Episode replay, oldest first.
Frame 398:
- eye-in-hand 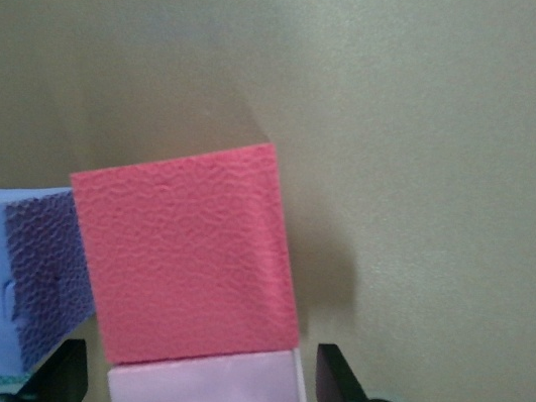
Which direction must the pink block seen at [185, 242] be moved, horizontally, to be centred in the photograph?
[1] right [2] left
1

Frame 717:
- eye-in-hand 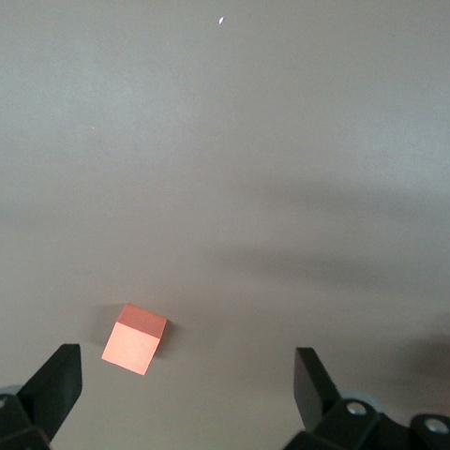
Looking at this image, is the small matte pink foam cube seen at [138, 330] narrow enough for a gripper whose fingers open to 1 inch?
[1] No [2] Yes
1

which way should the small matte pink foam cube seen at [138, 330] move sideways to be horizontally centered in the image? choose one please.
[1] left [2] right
2

